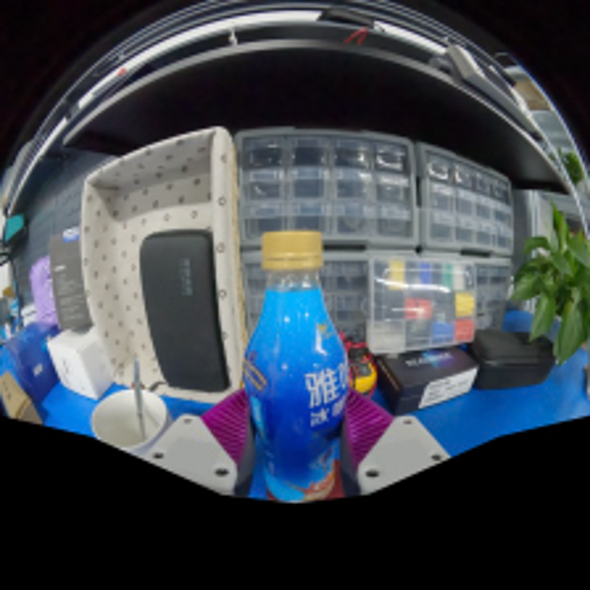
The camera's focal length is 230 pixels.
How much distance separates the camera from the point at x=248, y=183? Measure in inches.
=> 11.8
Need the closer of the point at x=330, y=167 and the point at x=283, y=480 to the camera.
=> point at x=283, y=480
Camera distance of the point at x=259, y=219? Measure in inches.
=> 12.5
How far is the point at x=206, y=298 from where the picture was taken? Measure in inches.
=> 9.7
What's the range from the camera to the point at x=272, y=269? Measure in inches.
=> 4.0
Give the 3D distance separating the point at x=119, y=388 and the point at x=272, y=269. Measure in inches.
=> 15.0
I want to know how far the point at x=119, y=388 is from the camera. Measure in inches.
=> 10.9
